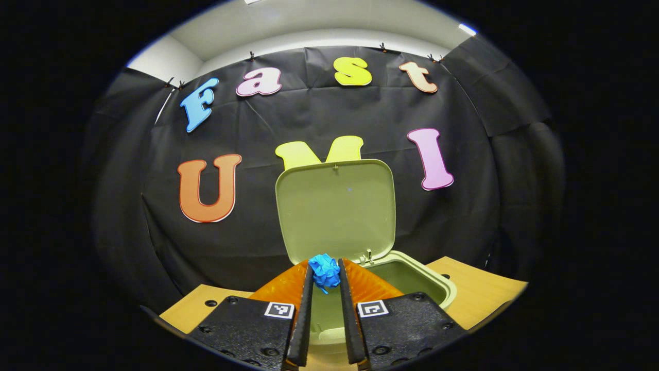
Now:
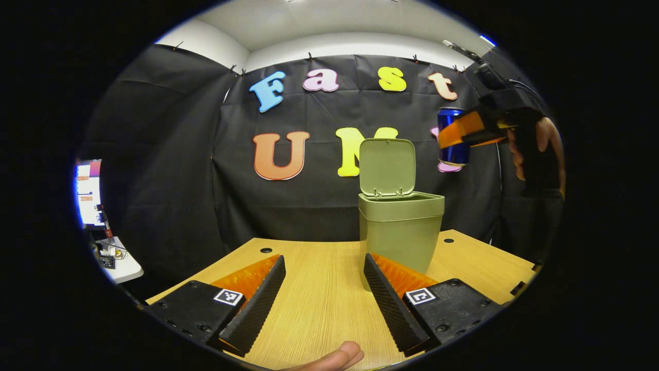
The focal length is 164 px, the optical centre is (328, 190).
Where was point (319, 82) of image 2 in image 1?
[256, 85]
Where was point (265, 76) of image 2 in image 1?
[199, 86]
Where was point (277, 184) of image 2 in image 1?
[208, 228]
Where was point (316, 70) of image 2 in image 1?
[255, 71]
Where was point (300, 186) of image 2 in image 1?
[236, 228]
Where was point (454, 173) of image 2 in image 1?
[443, 189]
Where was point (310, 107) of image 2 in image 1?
[244, 119]
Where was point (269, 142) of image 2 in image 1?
[193, 173]
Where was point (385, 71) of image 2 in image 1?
[344, 62]
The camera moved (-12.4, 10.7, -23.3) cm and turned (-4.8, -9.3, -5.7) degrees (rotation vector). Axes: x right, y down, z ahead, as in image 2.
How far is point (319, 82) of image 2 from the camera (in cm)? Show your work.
Match in image 1: (256, 85)
Lens distortion: too large to triangulate
Estimated depth ≈ 78.8 cm
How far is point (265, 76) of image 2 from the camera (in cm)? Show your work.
Match in image 1: (199, 86)
Lens distortion: too large to triangulate
Estimated depth ≈ 77.2 cm
